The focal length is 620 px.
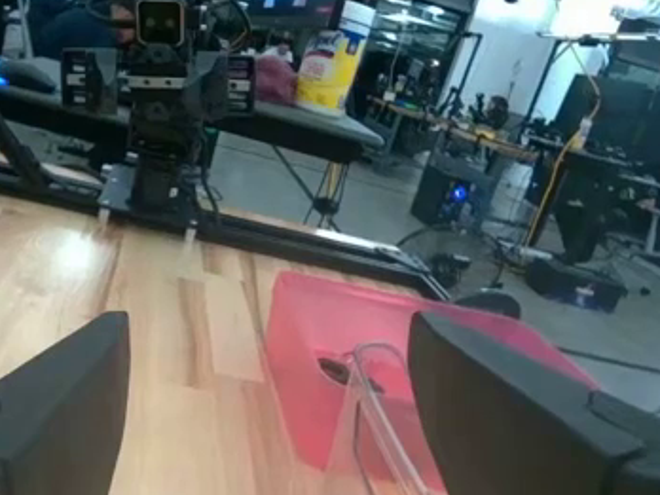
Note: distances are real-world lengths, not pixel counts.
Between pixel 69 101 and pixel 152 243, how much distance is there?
0.630 ft

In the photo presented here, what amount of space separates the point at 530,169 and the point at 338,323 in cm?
489.2

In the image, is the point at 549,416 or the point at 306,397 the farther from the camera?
the point at 306,397

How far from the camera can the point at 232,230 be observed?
772mm

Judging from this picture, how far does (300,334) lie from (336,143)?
680mm

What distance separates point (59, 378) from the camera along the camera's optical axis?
72 mm

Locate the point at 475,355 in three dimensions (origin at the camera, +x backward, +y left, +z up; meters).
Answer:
(-0.092, -0.020, -0.015)

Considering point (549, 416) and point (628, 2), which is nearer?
point (549, 416)

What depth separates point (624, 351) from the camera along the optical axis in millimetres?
3742

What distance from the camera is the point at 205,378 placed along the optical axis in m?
0.458

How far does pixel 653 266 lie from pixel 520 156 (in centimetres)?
161.3

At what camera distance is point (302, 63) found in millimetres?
1169

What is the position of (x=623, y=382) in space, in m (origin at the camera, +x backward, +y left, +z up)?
(-3.302, -1.397, -0.653)

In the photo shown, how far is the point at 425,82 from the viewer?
17.968ft

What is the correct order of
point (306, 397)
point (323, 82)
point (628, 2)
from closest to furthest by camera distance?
point (306, 397) → point (323, 82) → point (628, 2)

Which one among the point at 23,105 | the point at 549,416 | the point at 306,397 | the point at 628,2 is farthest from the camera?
the point at 628,2

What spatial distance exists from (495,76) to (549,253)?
1.725 m

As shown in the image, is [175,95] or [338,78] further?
[338,78]

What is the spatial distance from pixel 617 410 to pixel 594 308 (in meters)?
4.640

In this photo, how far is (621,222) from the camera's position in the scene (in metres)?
4.811

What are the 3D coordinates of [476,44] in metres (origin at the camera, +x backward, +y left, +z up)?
(-5.382, -1.192, 1.700)

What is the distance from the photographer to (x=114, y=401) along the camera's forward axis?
0.088 metres

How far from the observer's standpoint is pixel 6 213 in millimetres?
620
